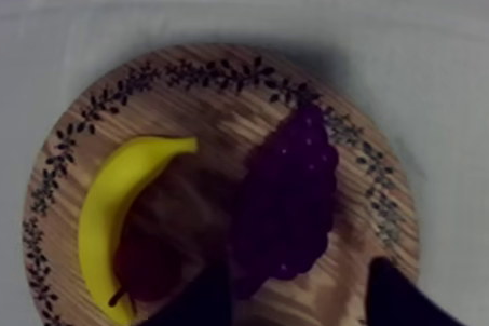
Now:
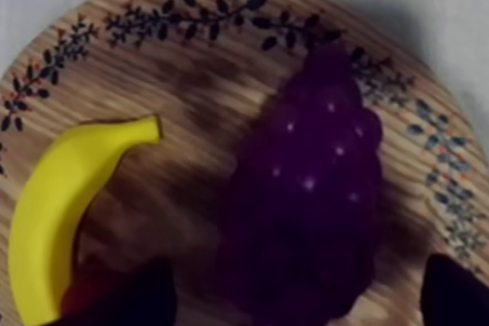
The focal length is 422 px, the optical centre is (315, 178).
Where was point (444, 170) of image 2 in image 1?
[378, 187]
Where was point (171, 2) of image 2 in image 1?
[213, 63]
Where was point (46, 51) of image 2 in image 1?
[120, 81]
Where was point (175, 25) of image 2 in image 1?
[214, 78]
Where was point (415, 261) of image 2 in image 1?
[355, 247]
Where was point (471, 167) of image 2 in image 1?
[396, 187]
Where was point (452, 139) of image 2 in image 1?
[385, 169]
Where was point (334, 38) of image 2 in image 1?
[314, 98]
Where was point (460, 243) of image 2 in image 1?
[387, 237]
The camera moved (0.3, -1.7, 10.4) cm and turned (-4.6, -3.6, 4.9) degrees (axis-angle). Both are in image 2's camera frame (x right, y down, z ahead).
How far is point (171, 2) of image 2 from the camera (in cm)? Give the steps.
In image 1: (213, 63)
Lens distortion: too large to triangulate
Depth by eye ~ 16.8 cm
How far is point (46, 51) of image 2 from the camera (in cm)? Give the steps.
In image 1: (120, 81)
Lens distortion: too large to triangulate
Depth by eye ~ 16.9 cm
